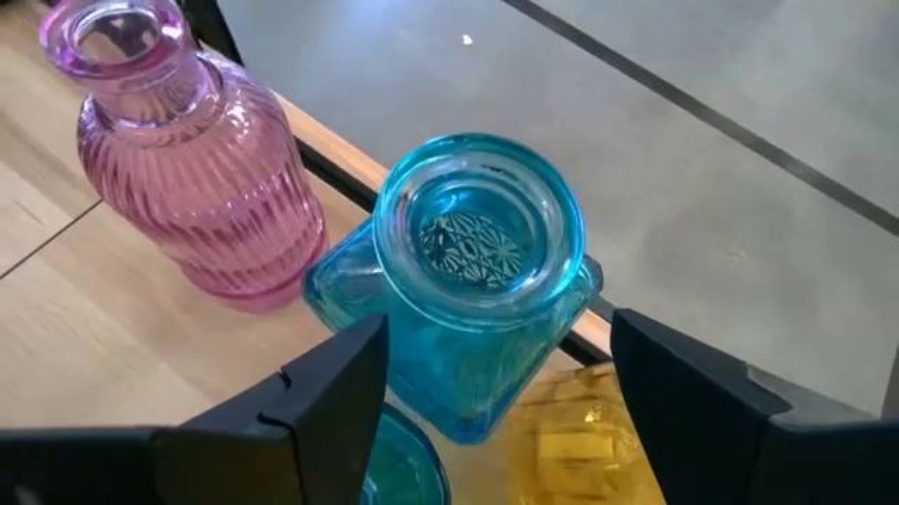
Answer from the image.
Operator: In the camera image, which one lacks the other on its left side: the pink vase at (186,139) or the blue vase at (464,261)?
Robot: the pink vase
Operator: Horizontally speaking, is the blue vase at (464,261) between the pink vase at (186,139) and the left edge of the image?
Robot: no
